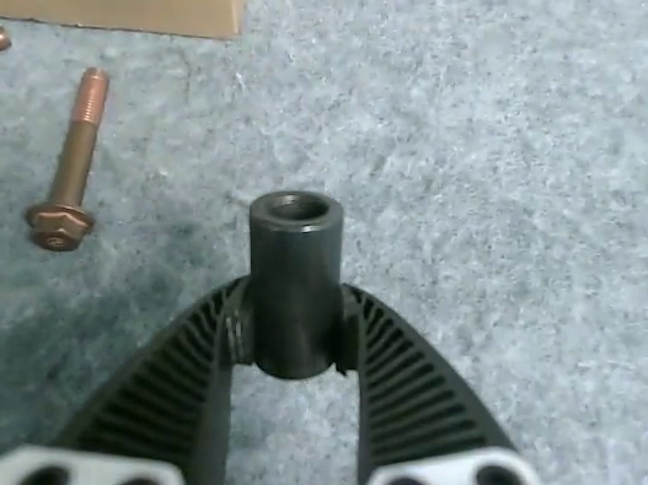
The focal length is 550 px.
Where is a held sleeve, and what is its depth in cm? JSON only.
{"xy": [294, 263], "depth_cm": 10.8}
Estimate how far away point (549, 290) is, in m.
0.182
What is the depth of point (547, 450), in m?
0.159
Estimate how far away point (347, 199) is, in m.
0.197
